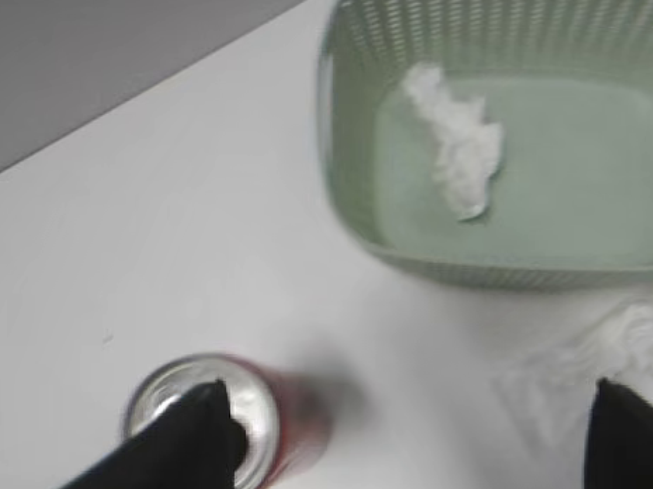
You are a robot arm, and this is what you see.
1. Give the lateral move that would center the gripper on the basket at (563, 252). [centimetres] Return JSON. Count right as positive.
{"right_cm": 9.2}
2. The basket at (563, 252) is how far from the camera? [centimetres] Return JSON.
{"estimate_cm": 40.1}
